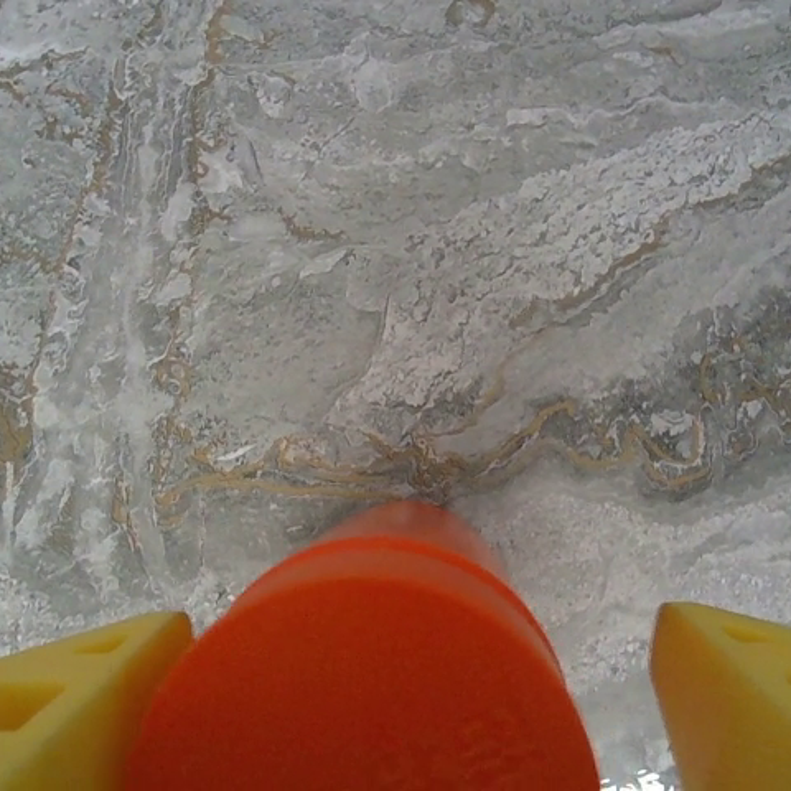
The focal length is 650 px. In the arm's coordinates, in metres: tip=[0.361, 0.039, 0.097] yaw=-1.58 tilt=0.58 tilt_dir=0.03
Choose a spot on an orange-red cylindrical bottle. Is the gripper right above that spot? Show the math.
Orange-red cylindrical bottle: pixel (366, 676)
Going straight down, the gripper lands at: (424, 639)
Offset right in the image ~ -0.005 m
Offset up in the image ~ 0.002 m
Image right, in the arm's axes = (cos(yaw), sin(yaw)) = (cos(-1.58), sin(-1.58)) = (-0.009, -1.000)
Image up, in the arm's axes = (-sin(yaw), cos(yaw)) = (1.000, -0.009)
Move = offset right * image right + offset up * image up = -0.005 * (-0.009, -1.000) + 0.002 * (1.000, -0.009) = (0.002, 0.005) m
Target = tip + move = (0.361, 0.039) + (0.002, 0.005) = (0.363, 0.044) m
Distance to move = sqrt(0.002**2 + 0.005**2) = 0.005 m
Lined up (within 0.02 m)? 0.005 < 0.02, so yes
